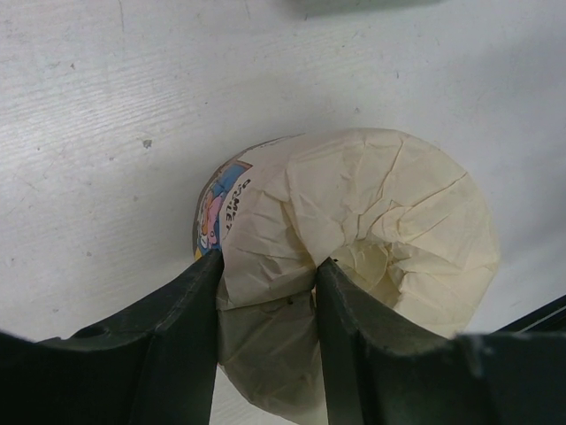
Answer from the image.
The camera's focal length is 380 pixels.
From the spot at pixel (15,219), how far is the spot at pixel (144,192)?
A. 2.6 inches B. 1.4 inches C. 0.7 inches
Answer: A. 2.6 inches
The spot at pixel (185,340) is how far from the camera?
A. 2.0 inches B. 5.6 inches C. 3.4 inches
Answer: C. 3.4 inches
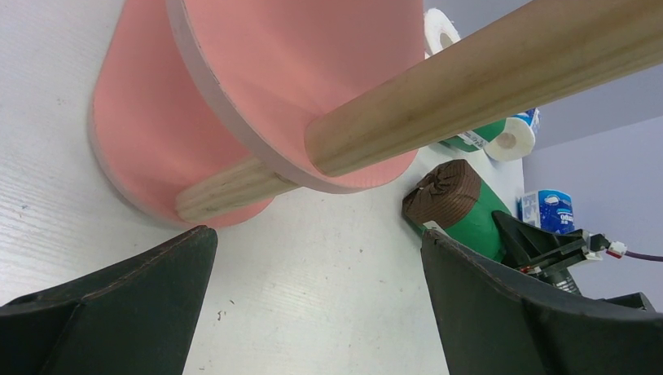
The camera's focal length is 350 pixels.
From the spot at pixel (283,249), how far is the spot at pixel (81,358)?
A. 12.1 inches B. 6.5 inches
Answer: A. 12.1 inches
The spot at pixel (81,358) is how far from the camera?
A. 5.7 inches B. 2.7 inches C. 11.8 inches D. 24.4 inches
Answer: B. 2.7 inches
